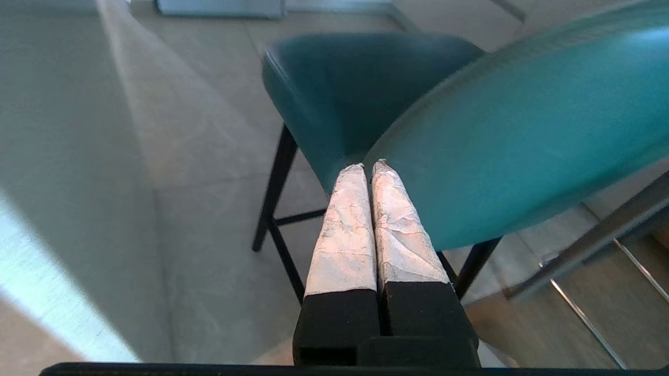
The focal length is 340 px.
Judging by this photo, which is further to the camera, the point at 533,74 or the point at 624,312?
the point at 624,312

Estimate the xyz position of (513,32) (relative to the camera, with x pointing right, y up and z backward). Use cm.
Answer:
(75.5, 67.3, -142.0)

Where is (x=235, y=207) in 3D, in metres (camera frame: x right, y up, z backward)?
(-0.303, -0.048, -1.038)

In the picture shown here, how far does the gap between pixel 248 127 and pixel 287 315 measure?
735 millimetres

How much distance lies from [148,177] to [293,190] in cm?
43.4

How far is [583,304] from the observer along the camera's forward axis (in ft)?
3.542

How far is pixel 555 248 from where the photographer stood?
121.3 cm

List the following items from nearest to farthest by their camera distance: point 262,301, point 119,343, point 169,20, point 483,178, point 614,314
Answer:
point 483,178 → point 119,343 → point 262,301 → point 614,314 → point 169,20

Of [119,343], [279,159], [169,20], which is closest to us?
[119,343]

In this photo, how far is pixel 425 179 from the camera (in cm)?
26.8

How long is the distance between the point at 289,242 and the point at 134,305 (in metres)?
0.565

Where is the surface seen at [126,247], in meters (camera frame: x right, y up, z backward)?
(-0.291, -0.078, -0.471)

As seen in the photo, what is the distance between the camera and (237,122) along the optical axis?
4.234 ft

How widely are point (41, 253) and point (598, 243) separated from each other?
0.943 m

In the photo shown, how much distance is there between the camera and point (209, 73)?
1456 mm

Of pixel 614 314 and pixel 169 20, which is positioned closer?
pixel 614 314

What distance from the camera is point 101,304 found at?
11.94 inches

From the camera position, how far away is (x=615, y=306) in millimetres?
1103

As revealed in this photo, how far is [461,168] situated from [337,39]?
0.389 metres

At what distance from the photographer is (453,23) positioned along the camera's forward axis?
170.0cm

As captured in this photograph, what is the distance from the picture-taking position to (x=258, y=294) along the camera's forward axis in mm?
875

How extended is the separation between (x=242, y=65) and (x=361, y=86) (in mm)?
1255

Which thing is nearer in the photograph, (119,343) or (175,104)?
(119,343)
